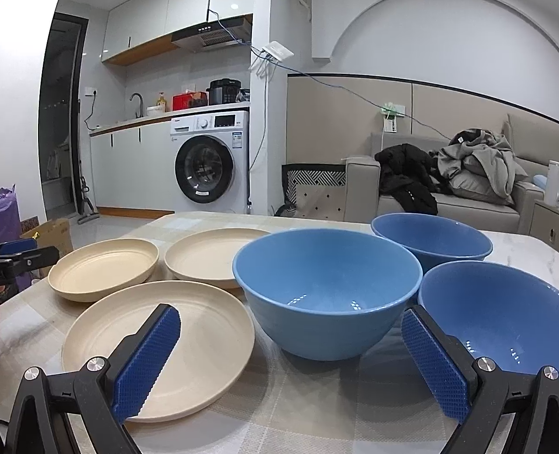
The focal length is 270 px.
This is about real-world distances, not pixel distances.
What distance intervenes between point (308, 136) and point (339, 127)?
30.6cm

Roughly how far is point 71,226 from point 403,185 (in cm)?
311.3

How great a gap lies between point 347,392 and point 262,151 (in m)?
1.892

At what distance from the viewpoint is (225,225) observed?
63.8 cm

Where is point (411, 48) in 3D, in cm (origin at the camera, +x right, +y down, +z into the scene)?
(121.1, -168.3, 186.8)

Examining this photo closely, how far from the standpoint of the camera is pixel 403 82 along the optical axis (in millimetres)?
1993

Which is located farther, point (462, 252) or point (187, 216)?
point (187, 216)

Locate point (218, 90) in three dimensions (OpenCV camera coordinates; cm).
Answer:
(-56.4, -124.2, 217.6)

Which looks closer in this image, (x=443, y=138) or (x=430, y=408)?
(x=430, y=408)

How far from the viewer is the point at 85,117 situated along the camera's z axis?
2.313m

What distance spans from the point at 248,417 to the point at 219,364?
2.53 inches

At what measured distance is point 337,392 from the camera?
20.6 cm

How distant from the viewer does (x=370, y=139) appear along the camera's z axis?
225.4cm

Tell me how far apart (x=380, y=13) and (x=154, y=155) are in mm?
2544

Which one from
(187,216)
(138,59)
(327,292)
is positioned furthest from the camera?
(138,59)

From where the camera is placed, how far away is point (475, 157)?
4.927ft

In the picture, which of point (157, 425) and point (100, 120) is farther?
point (100, 120)

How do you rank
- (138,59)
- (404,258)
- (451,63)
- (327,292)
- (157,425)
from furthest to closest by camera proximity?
1. (138,59)
2. (451,63)
3. (327,292)
4. (404,258)
5. (157,425)

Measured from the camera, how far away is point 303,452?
149mm

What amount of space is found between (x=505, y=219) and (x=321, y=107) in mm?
1819

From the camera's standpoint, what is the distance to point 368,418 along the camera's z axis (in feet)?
0.573

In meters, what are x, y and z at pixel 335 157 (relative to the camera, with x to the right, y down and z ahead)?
(0.519, -0.650, 2.406)

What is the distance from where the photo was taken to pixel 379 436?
0.157m
